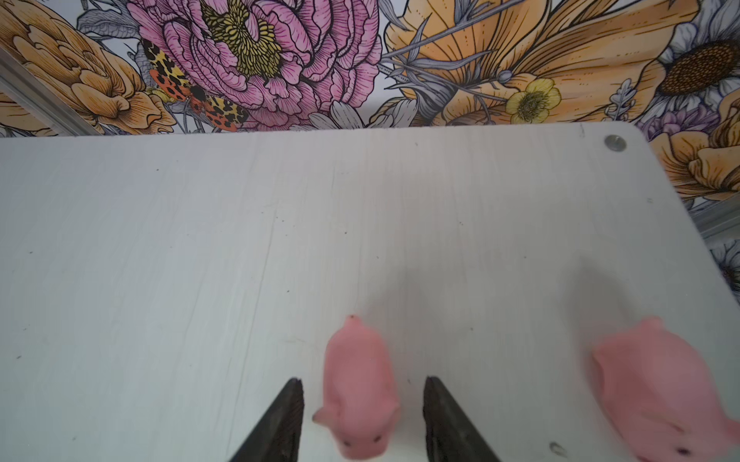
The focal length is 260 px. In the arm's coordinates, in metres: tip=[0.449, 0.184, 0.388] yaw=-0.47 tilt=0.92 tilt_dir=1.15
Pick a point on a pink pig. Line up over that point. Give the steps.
Pink pig: at (358, 412)
Spot straight below the gripper: (360, 392)
Gap right in the image ≈ 0.000 m
Gap up in the image ≈ -0.006 m
Image right, in the arm's axes = (cos(yaw), sin(yaw)) = (cos(-0.47), sin(-0.47)) = (0.892, -0.453)
Image up, in the arm's axes = (-sin(yaw), cos(yaw)) = (0.453, 0.892)
Move = gap right × image right + gap up × image up = 0.000 × (0.892, -0.453) + (-0.006) × (0.453, 0.892) = (-0.003, -0.005) m
Target = tip + move = (0.449, 0.184) + (-0.003, -0.005) = (0.446, 0.179) m
Length of the move = √((-0.003)² + (-0.005)²) = 0.006 m
Lined up before moving (within 0.02 m)? 0.006 < 0.02, so yes
